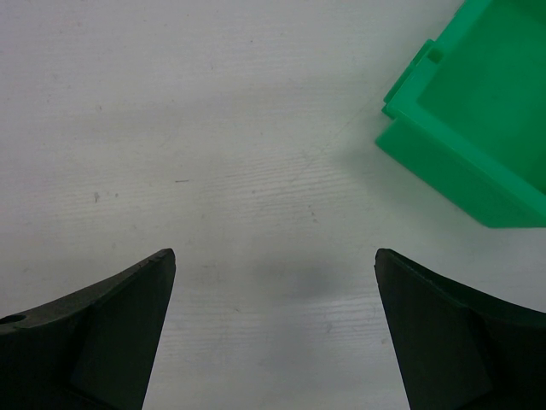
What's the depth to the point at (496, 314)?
Approximately 0.075 m.
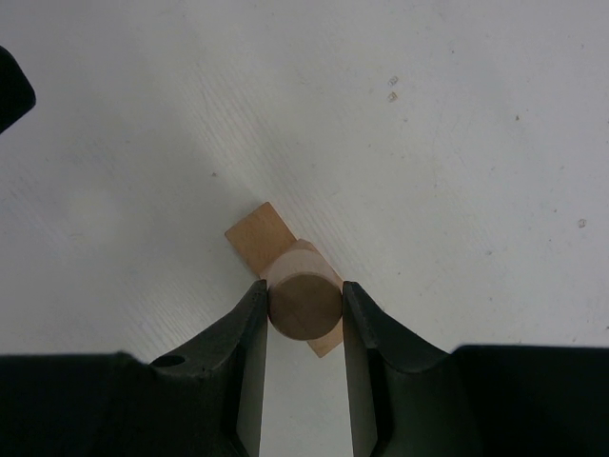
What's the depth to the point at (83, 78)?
Approximately 0.224 m.
